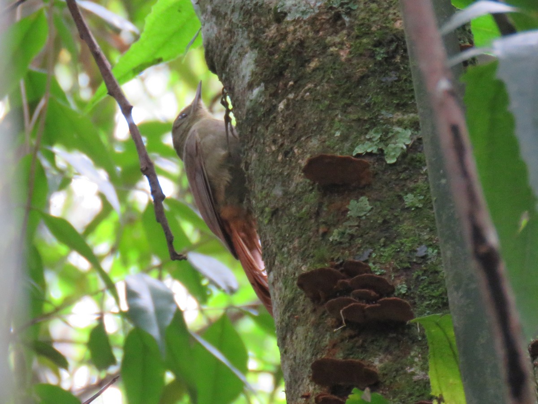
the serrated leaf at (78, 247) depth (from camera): 58.6 centimeters
